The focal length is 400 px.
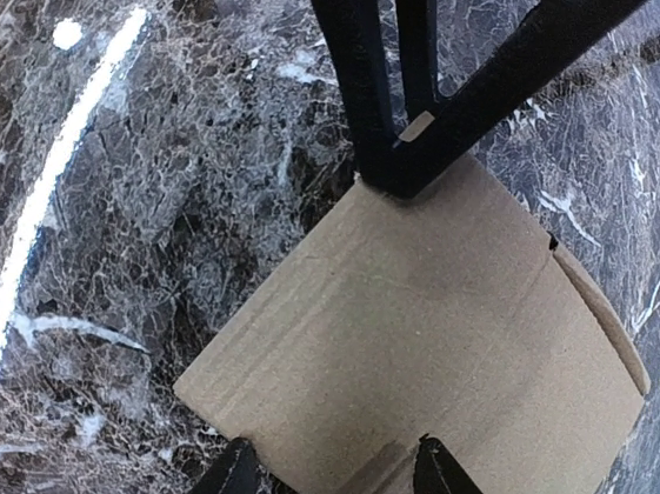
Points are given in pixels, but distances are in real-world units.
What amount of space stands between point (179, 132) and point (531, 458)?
17.0 cm

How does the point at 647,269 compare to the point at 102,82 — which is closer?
the point at 102,82

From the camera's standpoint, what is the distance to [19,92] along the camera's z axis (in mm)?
118

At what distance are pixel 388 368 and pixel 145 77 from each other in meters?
0.136

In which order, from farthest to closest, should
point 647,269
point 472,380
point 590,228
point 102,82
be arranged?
point 647,269 > point 590,228 > point 102,82 > point 472,380

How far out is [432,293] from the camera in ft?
0.344

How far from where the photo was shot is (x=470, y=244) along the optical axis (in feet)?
0.357

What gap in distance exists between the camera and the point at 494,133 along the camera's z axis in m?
0.196

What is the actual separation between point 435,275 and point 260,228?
0.072 meters

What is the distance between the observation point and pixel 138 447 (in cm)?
12.7

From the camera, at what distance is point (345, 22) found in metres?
0.070

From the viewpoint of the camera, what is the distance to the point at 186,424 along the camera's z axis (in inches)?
5.29

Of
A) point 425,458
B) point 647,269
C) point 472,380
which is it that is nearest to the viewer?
point 425,458

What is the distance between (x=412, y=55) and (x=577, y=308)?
0.099m

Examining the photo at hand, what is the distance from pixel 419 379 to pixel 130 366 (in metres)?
0.100

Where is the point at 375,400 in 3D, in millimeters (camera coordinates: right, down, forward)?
(12, 40, 99)

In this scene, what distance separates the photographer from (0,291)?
0.370 feet

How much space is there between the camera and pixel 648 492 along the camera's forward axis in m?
0.261

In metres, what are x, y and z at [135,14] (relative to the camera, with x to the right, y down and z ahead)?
(-0.081, -0.097, 0.136)

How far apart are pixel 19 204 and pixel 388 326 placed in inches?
5.32

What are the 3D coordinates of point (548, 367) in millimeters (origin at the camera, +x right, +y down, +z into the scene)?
(70, 39, 113)

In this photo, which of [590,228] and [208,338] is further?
[590,228]

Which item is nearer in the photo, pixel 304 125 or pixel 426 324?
pixel 426 324
